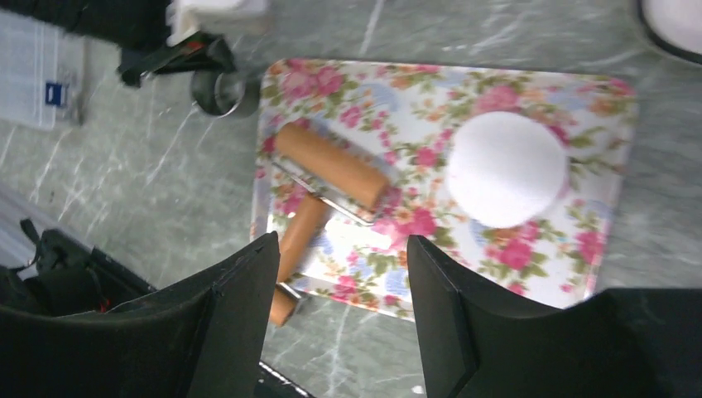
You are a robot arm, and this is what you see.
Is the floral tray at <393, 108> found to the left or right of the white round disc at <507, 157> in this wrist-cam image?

left

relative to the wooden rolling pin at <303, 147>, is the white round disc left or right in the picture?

right

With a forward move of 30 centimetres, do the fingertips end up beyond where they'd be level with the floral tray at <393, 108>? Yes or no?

yes

